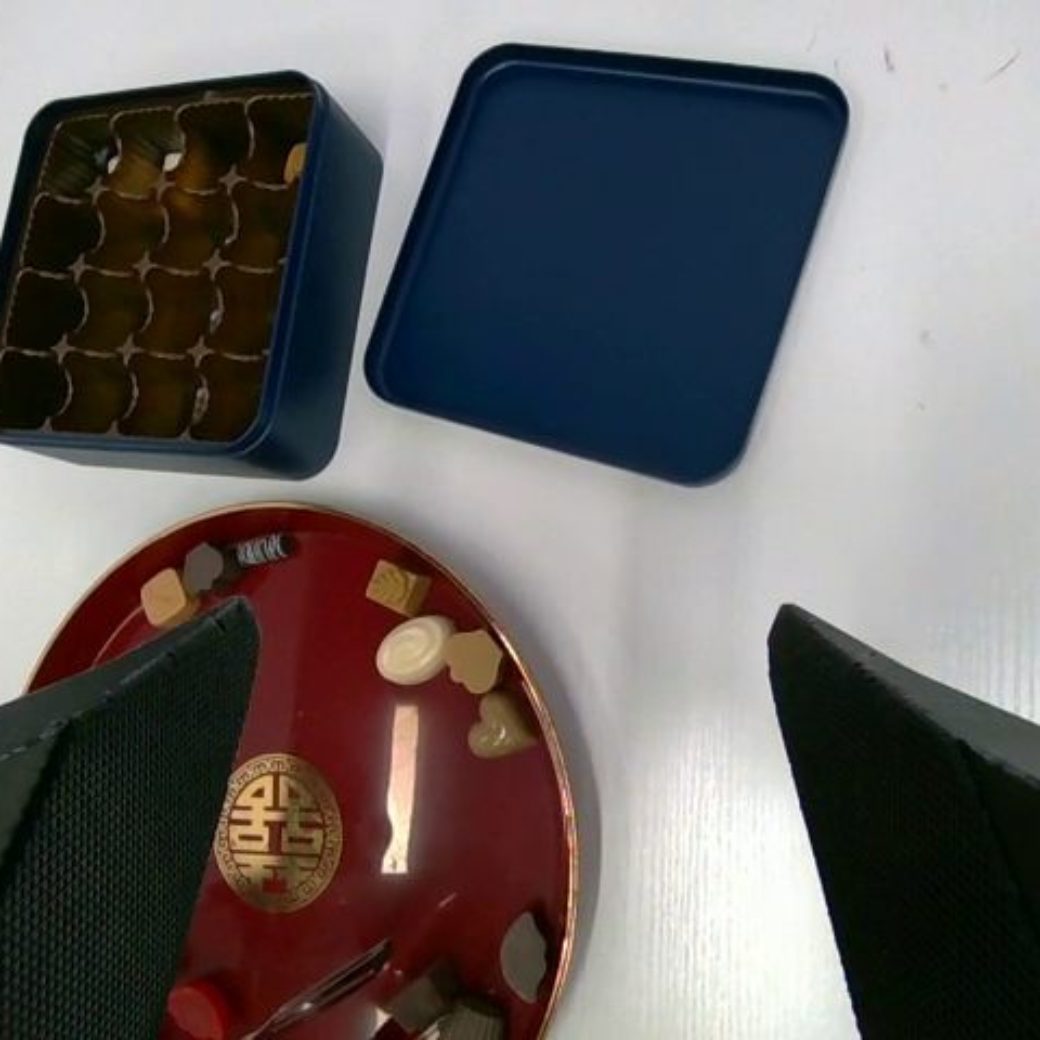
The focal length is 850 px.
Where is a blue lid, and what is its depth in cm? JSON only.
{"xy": [592, 287], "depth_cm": 38.8}
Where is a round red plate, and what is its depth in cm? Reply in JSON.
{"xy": [451, 839], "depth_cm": 36.2}
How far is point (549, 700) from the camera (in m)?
0.363
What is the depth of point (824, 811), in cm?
12.2
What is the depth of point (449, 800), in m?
0.365
